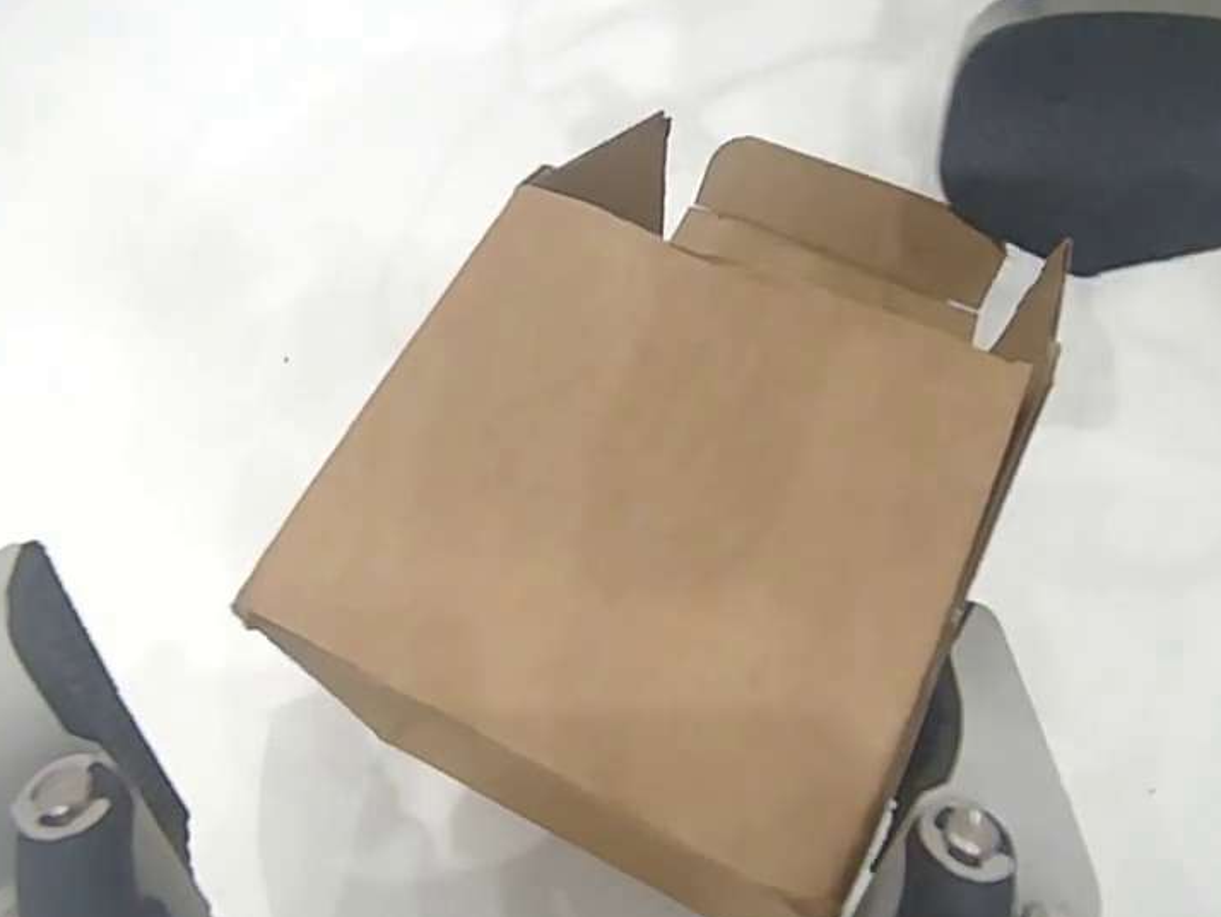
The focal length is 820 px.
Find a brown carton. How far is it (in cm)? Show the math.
Pixel: (638, 548)
Endpoints: (389, 376), (957, 614)
Size in the image = sqrt((957 - 389)**2 + (614 - 376)**2) = 616 px
Actual size ~ 8.2 cm
Depth = focal length * actual size / size in the image = 820 * 8.2 / 616 = 10.9 cm
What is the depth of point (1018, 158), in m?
0.137
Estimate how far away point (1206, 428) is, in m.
0.192
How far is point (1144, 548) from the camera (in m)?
0.181
